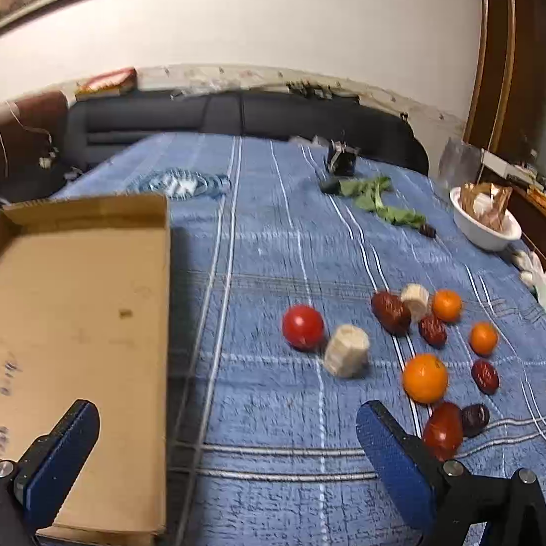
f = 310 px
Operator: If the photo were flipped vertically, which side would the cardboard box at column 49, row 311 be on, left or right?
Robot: left
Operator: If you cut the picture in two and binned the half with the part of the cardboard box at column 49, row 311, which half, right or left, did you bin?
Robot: left
